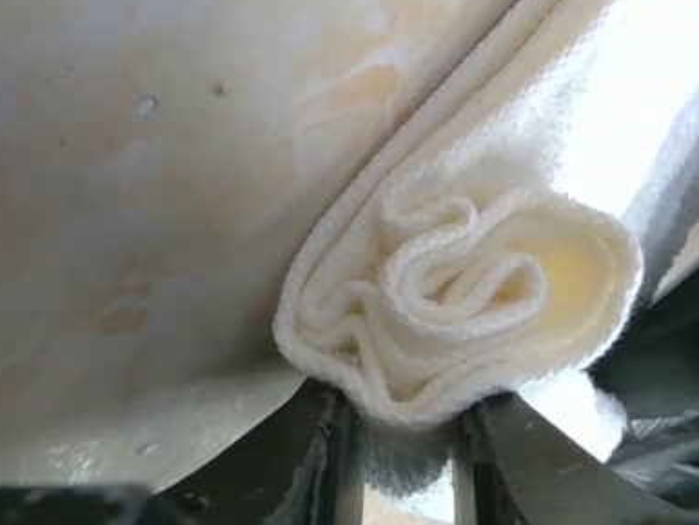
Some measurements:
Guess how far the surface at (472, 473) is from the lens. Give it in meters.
~0.10 metres.

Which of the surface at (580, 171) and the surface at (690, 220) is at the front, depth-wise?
The surface at (580, 171).

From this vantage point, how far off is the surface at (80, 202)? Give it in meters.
~0.09 metres.

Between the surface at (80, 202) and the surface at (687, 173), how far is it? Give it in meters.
~0.17 metres.

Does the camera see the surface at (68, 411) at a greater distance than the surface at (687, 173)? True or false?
False.

